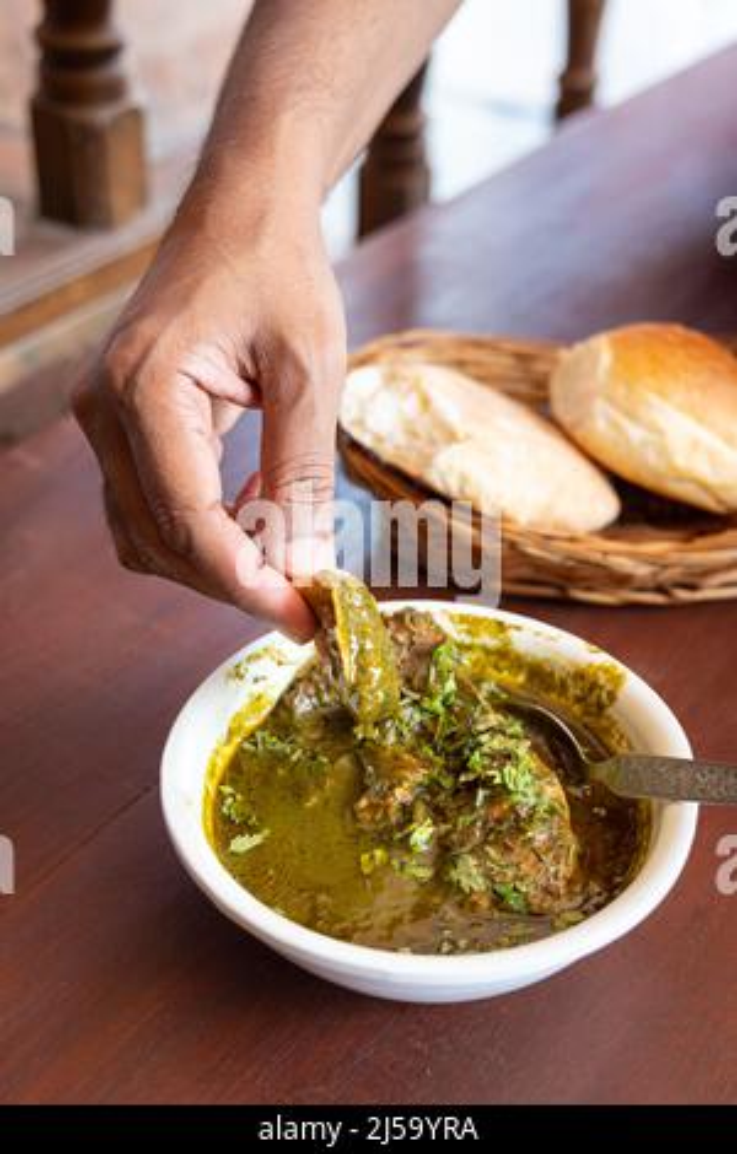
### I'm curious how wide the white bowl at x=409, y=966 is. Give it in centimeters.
~16 cm

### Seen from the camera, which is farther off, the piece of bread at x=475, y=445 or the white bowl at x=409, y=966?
the piece of bread

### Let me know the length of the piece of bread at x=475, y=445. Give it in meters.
~0.12 m

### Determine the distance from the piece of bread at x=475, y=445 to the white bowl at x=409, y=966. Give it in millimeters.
~294 mm

